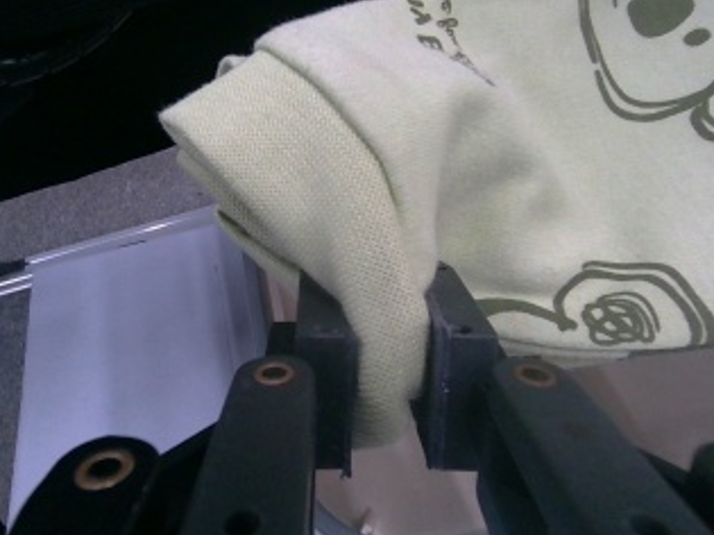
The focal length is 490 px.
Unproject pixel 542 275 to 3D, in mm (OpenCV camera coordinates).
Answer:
(43, 2, 117)

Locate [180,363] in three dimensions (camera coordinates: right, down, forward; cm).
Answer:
(-8.7, 4.8, 23.9)

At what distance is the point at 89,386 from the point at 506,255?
213 millimetres

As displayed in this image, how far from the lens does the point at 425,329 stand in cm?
8.4

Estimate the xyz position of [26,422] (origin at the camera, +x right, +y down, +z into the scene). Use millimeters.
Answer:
(-159, 75, 226)

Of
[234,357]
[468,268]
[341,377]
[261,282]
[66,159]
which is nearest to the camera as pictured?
[341,377]

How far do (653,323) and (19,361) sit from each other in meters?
1.183

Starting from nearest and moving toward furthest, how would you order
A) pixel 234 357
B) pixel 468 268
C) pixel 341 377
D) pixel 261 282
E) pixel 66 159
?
pixel 341 377 → pixel 468 268 → pixel 234 357 → pixel 261 282 → pixel 66 159

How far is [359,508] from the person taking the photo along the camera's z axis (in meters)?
0.196

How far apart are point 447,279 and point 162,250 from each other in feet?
0.736

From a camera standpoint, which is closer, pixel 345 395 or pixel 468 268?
pixel 345 395

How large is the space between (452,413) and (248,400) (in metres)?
0.033

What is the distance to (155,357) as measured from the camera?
24.1cm

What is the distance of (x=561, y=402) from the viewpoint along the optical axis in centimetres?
6.6

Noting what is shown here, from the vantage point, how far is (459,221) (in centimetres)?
11.4

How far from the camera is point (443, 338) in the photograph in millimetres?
78

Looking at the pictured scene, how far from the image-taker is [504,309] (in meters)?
0.118

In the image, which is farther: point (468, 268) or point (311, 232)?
point (468, 268)

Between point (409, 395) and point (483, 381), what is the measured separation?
1.4 cm

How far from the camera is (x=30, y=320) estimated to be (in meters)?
0.257

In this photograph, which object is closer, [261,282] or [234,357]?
[234,357]

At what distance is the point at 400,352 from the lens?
8.3 cm
